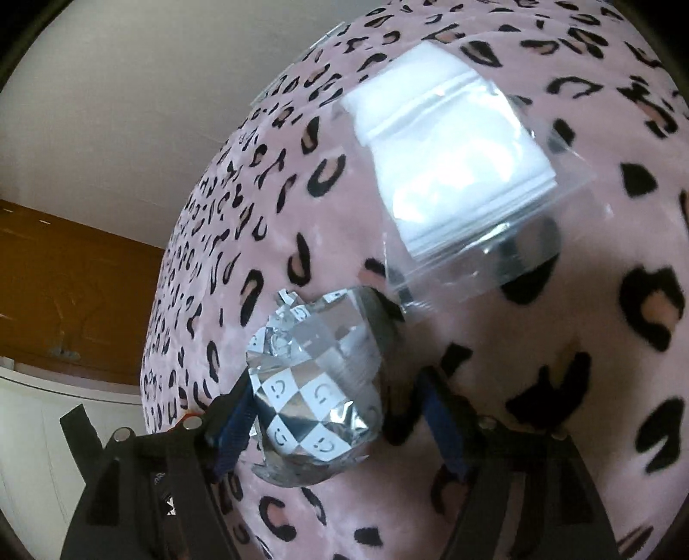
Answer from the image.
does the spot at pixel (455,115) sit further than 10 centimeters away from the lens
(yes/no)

No.

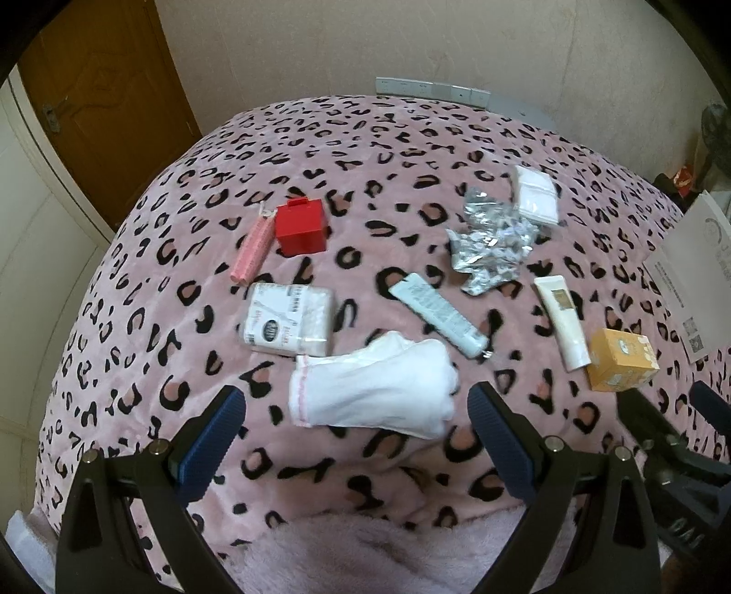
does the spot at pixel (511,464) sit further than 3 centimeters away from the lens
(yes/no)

Yes.

